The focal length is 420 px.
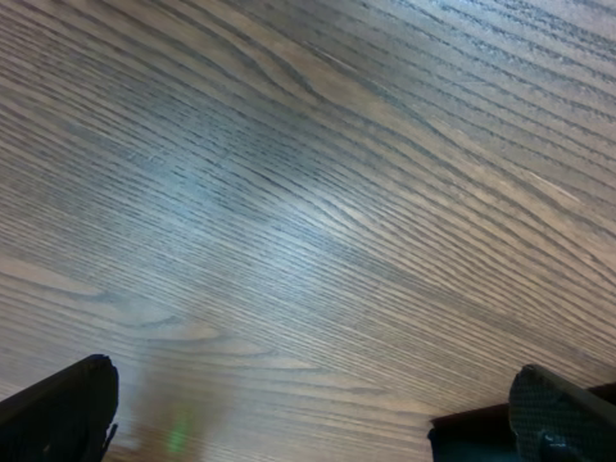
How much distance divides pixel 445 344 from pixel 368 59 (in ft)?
0.556

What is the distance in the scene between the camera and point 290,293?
0.224 metres

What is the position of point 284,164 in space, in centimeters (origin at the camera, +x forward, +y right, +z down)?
(18.0, -1.0, -2.8)

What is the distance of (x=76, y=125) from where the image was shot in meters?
0.174

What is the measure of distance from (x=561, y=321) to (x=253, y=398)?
0.198 metres

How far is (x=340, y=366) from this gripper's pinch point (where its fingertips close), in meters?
0.174

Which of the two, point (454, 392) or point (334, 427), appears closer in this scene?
point (454, 392)

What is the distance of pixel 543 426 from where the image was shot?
81 millimetres

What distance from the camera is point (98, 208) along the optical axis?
0.197 meters

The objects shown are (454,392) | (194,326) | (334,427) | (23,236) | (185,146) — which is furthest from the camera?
(334,427)

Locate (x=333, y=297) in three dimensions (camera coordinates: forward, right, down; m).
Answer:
(0.225, 0.014, 0.036)

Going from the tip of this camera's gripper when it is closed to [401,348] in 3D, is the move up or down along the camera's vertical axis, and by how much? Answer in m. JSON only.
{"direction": "down", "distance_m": 0.036}

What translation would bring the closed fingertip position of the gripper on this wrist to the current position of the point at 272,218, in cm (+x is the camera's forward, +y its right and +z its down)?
(10.1, -1.8, -4.0)

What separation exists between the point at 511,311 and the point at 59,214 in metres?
0.238

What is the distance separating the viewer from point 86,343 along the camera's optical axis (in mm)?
256

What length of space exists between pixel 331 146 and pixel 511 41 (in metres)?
0.076

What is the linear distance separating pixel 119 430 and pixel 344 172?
0.272 meters

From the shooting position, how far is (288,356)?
25.6 centimetres

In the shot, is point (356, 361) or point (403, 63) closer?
point (403, 63)

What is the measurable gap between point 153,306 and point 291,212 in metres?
0.102

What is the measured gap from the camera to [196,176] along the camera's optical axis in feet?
0.607

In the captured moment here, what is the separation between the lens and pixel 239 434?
0.312m

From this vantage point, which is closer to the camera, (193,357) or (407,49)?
(407,49)

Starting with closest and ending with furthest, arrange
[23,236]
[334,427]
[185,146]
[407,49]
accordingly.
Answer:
[407,49]
[185,146]
[23,236]
[334,427]

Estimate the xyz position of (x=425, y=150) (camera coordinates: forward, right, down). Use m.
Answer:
(0.173, 0.049, -0.034)

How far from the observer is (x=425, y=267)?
0.210 metres

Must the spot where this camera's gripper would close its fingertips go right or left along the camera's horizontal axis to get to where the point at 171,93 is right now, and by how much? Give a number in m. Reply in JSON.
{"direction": "left", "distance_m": 0.055}
